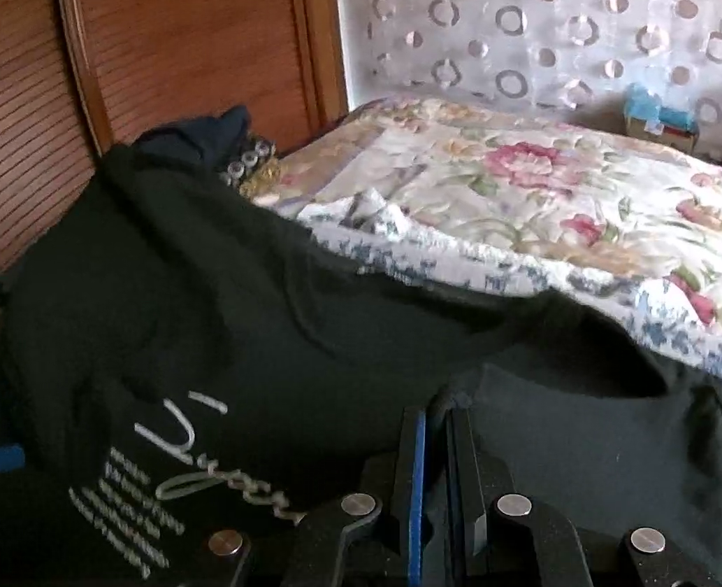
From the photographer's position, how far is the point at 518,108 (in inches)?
69.30

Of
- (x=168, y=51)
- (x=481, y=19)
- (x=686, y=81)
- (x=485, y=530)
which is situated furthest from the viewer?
(x=481, y=19)

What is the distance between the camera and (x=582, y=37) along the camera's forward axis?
4.592 ft

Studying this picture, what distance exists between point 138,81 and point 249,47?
13.73 inches

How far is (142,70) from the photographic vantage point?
76.2 centimetres

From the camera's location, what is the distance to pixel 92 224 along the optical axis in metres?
0.348

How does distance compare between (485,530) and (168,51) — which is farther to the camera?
(168,51)

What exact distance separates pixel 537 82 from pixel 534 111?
14.4cm

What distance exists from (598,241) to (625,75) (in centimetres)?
116.9

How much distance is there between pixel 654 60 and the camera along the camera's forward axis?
1.281 m

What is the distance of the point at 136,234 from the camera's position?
0.352m

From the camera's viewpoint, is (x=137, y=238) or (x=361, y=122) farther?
(x=361, y=122)

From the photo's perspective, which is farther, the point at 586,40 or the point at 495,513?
the point at 586,40

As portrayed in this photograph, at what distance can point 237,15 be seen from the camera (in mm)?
917

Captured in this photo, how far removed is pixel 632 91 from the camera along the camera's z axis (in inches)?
55.73

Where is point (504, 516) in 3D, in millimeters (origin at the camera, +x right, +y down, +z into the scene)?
(25, 41, 69)

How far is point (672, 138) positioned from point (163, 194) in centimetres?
173.9

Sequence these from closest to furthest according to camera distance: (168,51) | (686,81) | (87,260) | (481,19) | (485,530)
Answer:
(485,530) < (87,260) < (168,51) < (686,81) < (481,19)

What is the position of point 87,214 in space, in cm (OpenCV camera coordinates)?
(-26.6, -7.6, 35.2)

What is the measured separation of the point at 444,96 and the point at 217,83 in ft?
4.255

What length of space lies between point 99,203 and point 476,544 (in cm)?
42.8

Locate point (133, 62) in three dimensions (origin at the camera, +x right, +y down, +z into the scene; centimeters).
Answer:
(-50.2, -48.0, 73.2)

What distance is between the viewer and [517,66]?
1635mm
